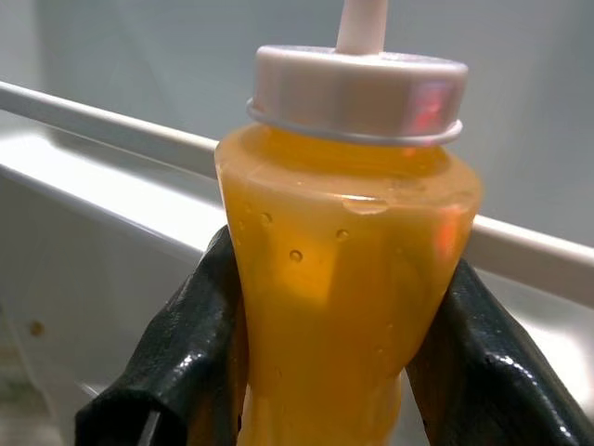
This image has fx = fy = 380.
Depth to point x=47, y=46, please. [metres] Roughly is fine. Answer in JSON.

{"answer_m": 0.25}

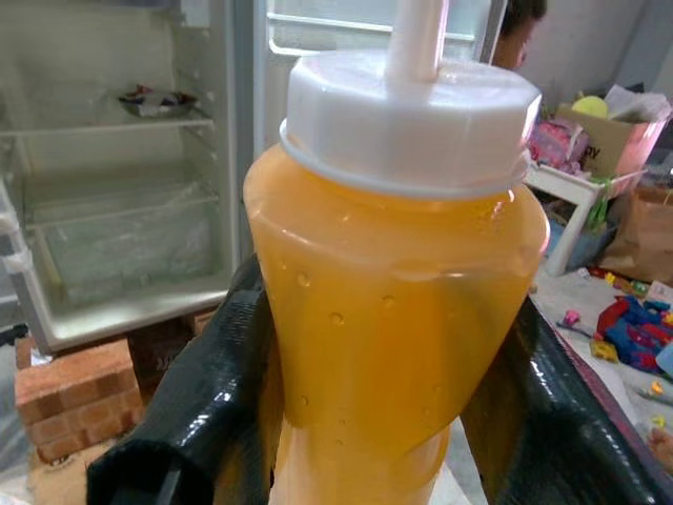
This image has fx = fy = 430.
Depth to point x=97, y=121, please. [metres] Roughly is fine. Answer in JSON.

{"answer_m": 0.83}

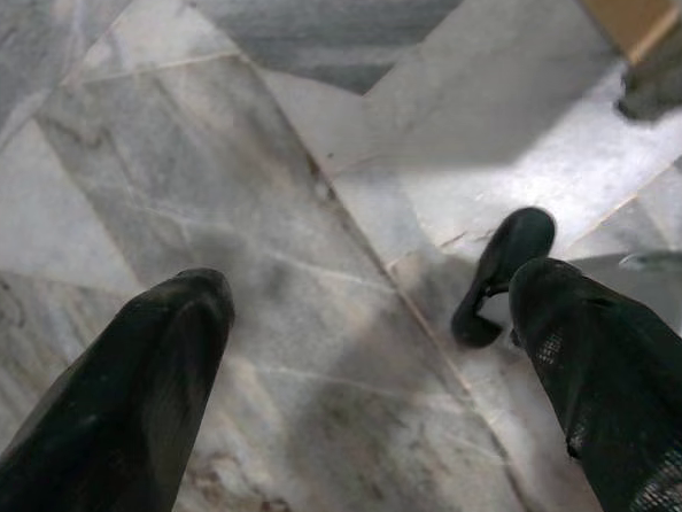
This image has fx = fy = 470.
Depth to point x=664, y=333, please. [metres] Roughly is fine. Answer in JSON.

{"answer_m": 0.07}

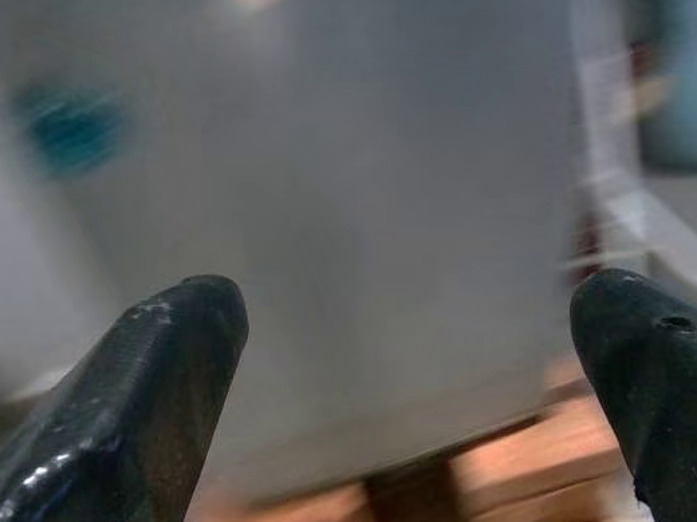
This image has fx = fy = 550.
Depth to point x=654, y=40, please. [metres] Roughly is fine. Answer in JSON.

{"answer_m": 0.82}

